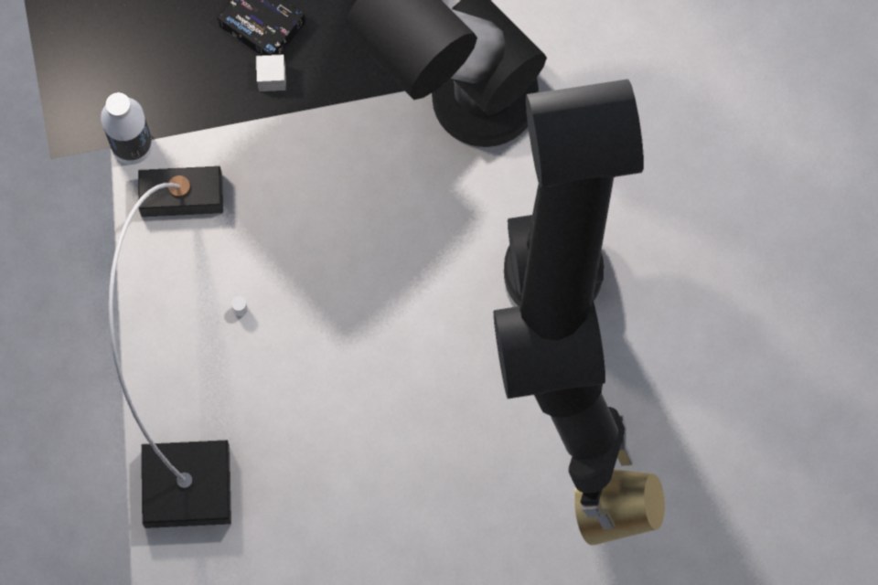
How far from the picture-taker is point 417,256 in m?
3.49

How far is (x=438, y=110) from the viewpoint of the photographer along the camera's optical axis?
11.542ft

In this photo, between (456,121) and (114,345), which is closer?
(114,345)

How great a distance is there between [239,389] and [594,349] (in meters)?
0.72

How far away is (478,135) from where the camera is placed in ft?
11.50

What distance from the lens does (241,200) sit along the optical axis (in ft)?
11.55

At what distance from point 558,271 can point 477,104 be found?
63.0cm

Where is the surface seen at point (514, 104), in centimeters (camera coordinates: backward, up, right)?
(-351.7, 24.4, 9.8)

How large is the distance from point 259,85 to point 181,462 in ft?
1.70

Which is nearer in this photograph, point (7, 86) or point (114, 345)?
point (114, 345)

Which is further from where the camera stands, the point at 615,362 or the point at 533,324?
the point at 615,362

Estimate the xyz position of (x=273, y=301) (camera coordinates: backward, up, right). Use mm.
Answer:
(-3478, -11, -213)

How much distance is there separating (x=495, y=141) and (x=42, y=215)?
1.16 meters

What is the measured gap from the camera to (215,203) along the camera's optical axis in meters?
3.48

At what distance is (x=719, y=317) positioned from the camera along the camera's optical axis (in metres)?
3.46

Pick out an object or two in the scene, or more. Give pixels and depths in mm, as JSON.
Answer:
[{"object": "bottle", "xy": [126, 129], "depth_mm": 3434}, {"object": "cup", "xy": [625, 507], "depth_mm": 3008}]

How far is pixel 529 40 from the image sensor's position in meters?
3.39

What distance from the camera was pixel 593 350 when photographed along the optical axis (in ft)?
9.37
